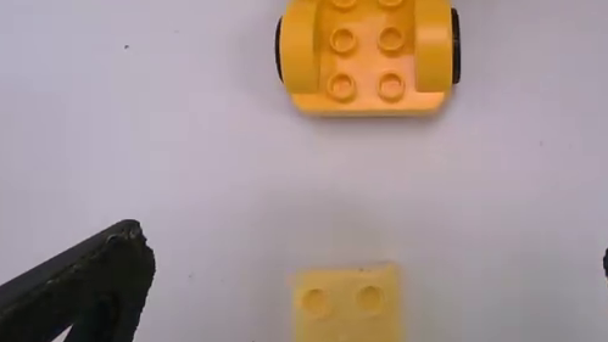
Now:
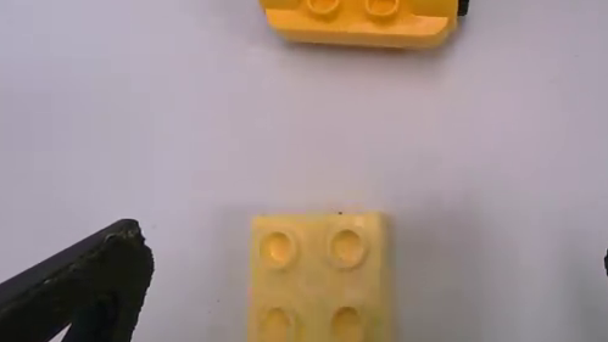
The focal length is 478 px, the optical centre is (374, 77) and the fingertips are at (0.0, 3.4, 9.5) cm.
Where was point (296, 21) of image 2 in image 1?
[319, 103]
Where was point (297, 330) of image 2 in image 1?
out of view
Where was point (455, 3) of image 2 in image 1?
[450, 80]
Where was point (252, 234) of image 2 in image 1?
[293, 291]
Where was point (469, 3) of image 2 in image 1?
[459, 70]
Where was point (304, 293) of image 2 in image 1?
[338, 338]
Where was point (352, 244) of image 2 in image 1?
[374, 297]
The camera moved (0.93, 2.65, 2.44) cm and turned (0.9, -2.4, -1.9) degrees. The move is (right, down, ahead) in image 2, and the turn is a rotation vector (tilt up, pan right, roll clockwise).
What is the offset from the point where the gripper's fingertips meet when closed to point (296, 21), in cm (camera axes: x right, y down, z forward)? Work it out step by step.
Same point in image 1: (319, 103)
Lens distortion: small
With the camera's turn undone = (319, 103) rotated by (-0.9, 2.4, 1.9) degrees = (338, 109)
Parallax in y = 109 − 21 = 88 px
Pixels from centre = 109 − 77 = 32 px
Depth = (focal length × move down − pixels from centre × move ahead) ÷ parallax = (478 × 2.65 − 32 × 2.44) ÷ 88 = (1266.7 − 78.08) ÷ 88 = 1188.62 ÷ 88 = 13.5 cm
Right of the camera = (x − centre x) × depth ÷ focal length = (296 − 374) × 13.5 ÷ 478 = -2.2 cm
Down from the camera = (y − centre y) × depth ÷ focal length = (21 − 77) × 13.5 ÷ 478 = -1.6 cm
From the fingertips = (right, down, depth) − fingertips = (-2.2, -1.6, 13.5) − (0.0, 3.4, 9.5) = (-2.2, -5.0, 4.0) cm
If I closed now, would that point be between the fingertips? no
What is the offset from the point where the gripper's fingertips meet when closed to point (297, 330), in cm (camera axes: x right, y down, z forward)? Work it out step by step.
Same point in image 1: out of view, so can't triangulate
Depth ≈ 10.8 cm
Right of the camera = (x − centre x) × depth ÷ focal length = (297 − 374) × 10.8 ÷ 478 = -1.7 cm
Down from the camera = (y − centre y) × depth ÷ focal length = (330 − 77) × 10.8 ÷ 478 = 5.7 cm
From the fingertips = (right, down, depth) − fingertips = (-1.7, 5.7, 10.8) − (0.0, 3.4, 9.5) = (-1.7, 2.3, 1.3) cm
If I closed now, would that point be between the fingertips? no
